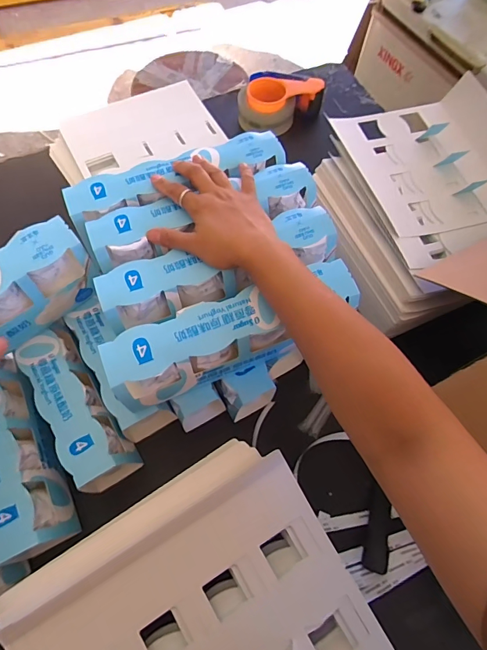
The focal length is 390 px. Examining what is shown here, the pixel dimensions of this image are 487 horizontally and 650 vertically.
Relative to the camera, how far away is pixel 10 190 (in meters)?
0.728

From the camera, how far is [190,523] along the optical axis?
395 mm

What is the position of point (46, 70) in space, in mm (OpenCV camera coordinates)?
(-999, -1287, 1977)

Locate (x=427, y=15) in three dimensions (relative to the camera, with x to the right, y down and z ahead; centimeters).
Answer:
(43.0, -72.4, 91.3)

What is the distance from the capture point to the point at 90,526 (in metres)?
0.485

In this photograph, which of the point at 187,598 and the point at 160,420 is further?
the point at 160,420

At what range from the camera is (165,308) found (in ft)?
1.396

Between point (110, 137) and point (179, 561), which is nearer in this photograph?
point (179, 561)

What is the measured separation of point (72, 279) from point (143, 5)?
8.249ft

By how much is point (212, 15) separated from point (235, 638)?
2480mm

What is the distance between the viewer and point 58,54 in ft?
6.413

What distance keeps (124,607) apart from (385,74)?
4.256 ft

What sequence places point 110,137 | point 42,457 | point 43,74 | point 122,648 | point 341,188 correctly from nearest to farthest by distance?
point 122,648 < point 42,457 < point 341,188 < point 110,137 < point 43,74

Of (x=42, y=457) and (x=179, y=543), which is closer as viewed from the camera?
(x=179, y=543)

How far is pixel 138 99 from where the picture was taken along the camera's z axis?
0.749 metres

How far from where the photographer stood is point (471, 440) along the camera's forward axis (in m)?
0.280

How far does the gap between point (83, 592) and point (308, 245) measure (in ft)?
1.342

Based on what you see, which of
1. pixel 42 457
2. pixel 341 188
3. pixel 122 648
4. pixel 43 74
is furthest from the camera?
pixel 43 74

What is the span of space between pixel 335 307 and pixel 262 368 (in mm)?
163

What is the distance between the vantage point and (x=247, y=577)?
0.379 metres

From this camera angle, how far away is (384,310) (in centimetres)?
55.7

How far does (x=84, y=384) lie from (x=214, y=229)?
242 mm

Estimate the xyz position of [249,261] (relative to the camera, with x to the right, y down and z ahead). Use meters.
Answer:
(0.005, -0.061, 0.380)
